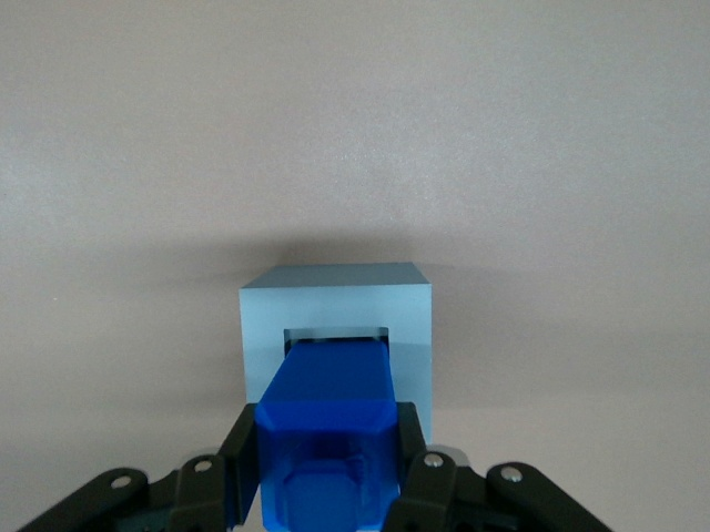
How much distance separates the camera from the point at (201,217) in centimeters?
27.4 centimeters
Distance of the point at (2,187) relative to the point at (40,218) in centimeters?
3.0 centimeters
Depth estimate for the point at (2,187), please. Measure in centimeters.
27.2 centimeters
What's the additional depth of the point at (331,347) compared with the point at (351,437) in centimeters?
6.2 centimeters
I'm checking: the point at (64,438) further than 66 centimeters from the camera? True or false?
False
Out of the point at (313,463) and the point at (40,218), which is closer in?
The point at (313,463)
